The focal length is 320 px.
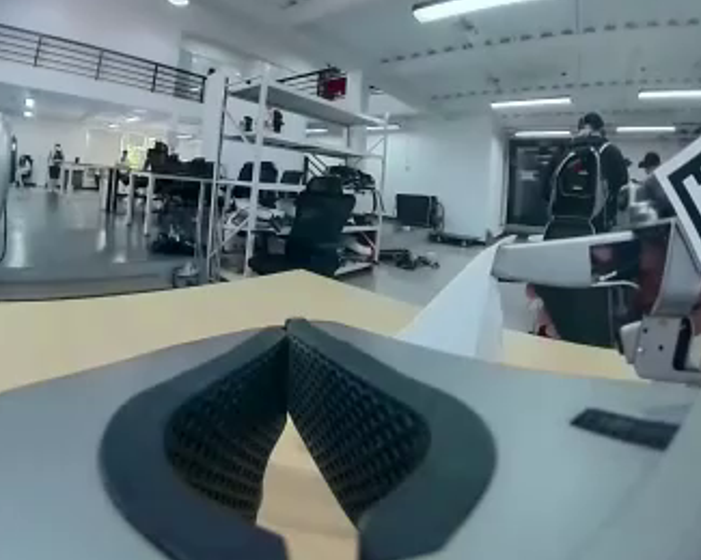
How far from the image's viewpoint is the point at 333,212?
2.362 meters

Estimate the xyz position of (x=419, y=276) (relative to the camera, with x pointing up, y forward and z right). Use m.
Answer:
(0.025, 4.035, 0.819)

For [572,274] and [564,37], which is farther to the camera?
[564,37]

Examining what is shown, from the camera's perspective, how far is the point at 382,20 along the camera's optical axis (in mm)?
2629

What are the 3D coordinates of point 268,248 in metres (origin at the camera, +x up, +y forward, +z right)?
(0.233, 2.563, -0.647)

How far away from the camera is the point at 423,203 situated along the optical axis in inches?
225.49

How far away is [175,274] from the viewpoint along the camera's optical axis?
2.348m

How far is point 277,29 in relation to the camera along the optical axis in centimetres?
246.4

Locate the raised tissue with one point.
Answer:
(462, 306)

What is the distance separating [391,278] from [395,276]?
0.459ft

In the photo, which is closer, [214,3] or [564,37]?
[214,3]

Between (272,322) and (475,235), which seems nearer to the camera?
(272,322)

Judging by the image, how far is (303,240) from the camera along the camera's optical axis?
94.44 inches

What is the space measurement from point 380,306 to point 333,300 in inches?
5.13

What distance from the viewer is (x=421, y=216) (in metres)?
5.828

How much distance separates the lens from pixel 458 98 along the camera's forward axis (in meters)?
4.773

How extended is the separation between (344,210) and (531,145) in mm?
4966

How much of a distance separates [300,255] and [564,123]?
5.499 meters
